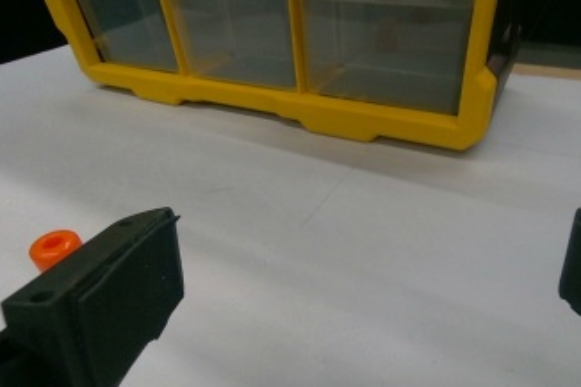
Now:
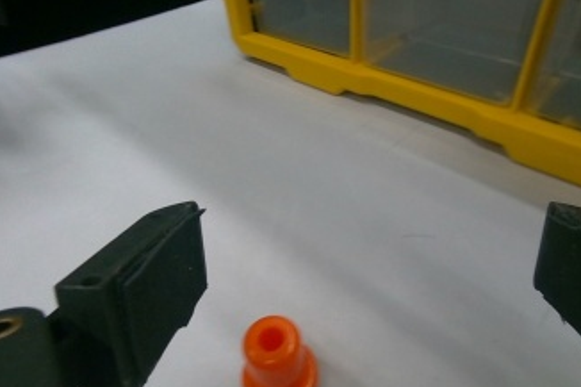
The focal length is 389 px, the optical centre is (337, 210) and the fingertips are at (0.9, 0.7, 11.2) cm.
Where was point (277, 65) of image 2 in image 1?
[123, 87]
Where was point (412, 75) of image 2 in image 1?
[229, 79]
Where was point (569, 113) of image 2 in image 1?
[345, 89]
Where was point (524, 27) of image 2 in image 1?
[288, 30]
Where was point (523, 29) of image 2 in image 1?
[287, 31]
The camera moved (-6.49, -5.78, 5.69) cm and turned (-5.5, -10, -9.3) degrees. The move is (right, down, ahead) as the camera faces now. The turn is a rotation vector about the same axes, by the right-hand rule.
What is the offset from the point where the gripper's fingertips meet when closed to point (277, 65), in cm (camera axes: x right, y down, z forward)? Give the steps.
Same point in image 1: (123, 87)
Lens distortion: small
With the camera's turn undone = (123, 87) rotated by (5.5, 10, 9.3) degrees = (222, 28)
Parallax in x = 222 - 277 = -55 px
Pixels from centre = 222 - 337 = -115 px
Depth = (focal length × move right - pixels from centre × move ahead) / parallax = (389 × (-6.49) - (-115) × 5.69) / (-55) = (-2524.61 - (-654.35)) / (-55) = -1870.26 / (-55) = 34.0 cm
Right of the camera = (x - centre x) × depth / focal length = (277 - 337) × 34.0 / 389 = -5.2 cm
Down from the camera = (y - centre y) × depth / focal length = (65 - 210) × 34.0 / 389 = -12.7 cm
Offset = (right, down, depth) - fingertips = (-5.2, -12.7, 34.0) - (0.9, 0.7, 11.2) = (-6.1, -13.4, 22.8) cm
If I closed now, would that point be between the fingertips? no
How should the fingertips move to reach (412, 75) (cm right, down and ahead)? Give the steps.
Same point in image 1: (229, 79)
Lens distortion: small
With the camera's turn undone = (229, 79) rotated by (5.5, 10, 9.3) degrees = (322, 30)
Parallax in x = 322 - 412 = -90 px
Pixels from centre = 322 - 337 = -15 px
Depth = (focal length × move right - pixels from centre × move ahead) / parallax = (389 × (-6.49) - (-15) × 5.69) / (-90) = (-2524.61 - (-85.35)) / (-90) = -2439.26 / (-90) = 27.1 cm
Right of the camera = (x - centre x) × depth / focal length = (412 - 337) × 27.1 / 389 = 5.2 cm
Down from the camera = (y - centre y) × depth / focal length = (75 - 210) × 27.1 / 389 = -9.4 cm
Offset = (right, down, depth) - fingertips = (5.2, -9.4, 27.1) - (0.9, 0.7, 11.2) = (4.3, -10.1, 15.9) cm
If I closed now, would that point be between the fingertips? no
